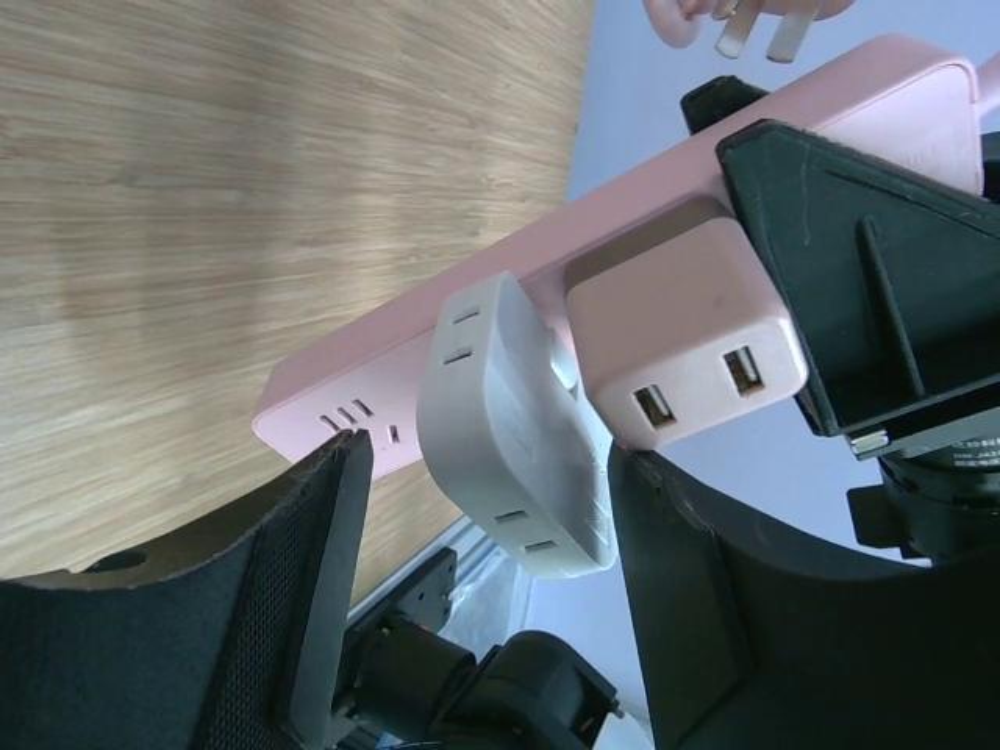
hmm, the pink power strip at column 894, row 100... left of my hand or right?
right
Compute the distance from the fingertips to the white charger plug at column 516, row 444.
around 3 cm
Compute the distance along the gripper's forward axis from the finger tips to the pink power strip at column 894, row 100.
around 4 cm
